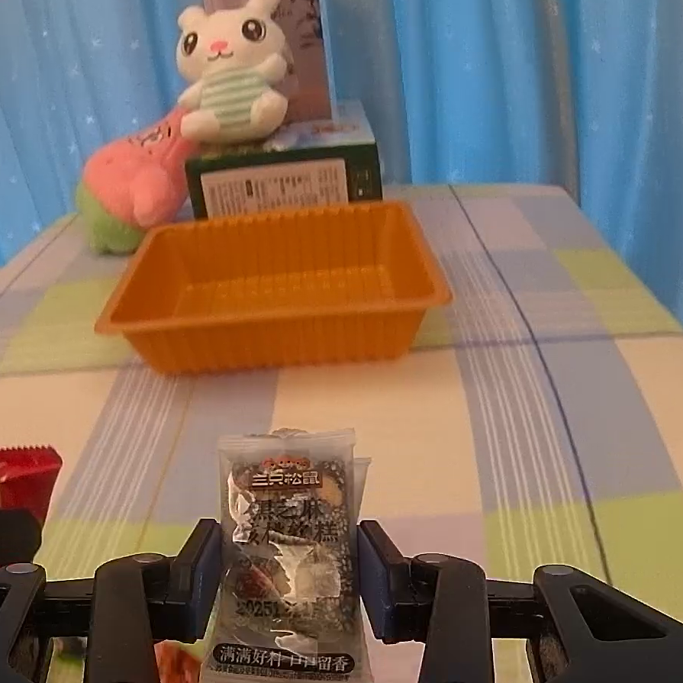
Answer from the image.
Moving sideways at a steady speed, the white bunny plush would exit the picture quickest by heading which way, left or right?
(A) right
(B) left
(B) left
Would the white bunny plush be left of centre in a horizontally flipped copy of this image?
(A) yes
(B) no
(B) no
